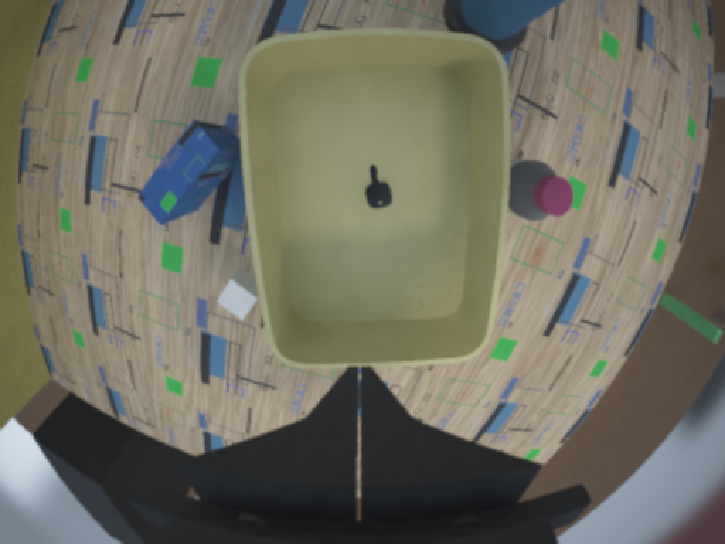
how far is the bin at (320,213) from the bottle at (537,190) in real life
[cm]
=> about 20.2cm
50cm — is the block at (240,293) closer than that to the camera?
=> yes
Is the key at (377,191) or the bottle at (537,190) the nearer one?
=> the bottle
How far into the scene is the point at (694,234), counting from the camera? [cm]
=> about 122.8cm
